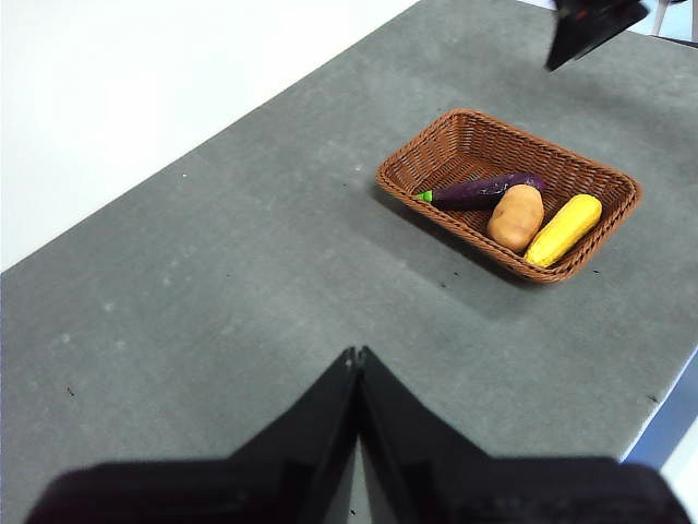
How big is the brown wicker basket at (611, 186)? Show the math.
Actual size ~ 28.5 cm
Opposite edges: (421, 131), (602, 244)
Size in pixels = sqrt((602 - 421)**2 + (244 - 131)**2) = 213 px
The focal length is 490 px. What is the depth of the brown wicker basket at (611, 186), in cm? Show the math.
Depth = focal length * actual size / size in pixels = 490 * 28.5 / 213 = 65.6 cm
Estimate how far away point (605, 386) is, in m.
0.514
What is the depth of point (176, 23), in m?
0.748
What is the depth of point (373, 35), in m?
1.016
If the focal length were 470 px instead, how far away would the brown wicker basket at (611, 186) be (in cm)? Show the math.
Depth = focal length * actual size / size in pixels = 470 * 28.5 / 213 = 62.9 cm
